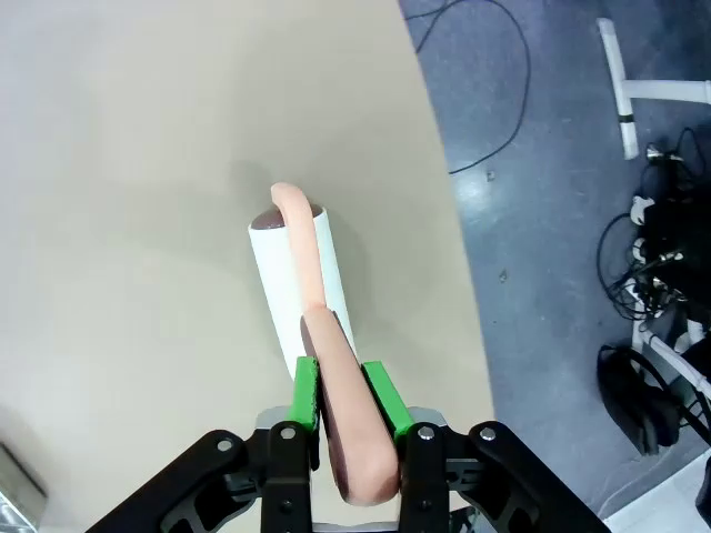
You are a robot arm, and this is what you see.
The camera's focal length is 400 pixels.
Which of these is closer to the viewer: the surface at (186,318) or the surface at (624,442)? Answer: That's the surface at (186,318).
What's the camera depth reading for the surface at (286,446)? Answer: The camera is 104 millimeters from the surface at (286,446).
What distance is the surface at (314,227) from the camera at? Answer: Depth: 198 millimeters.
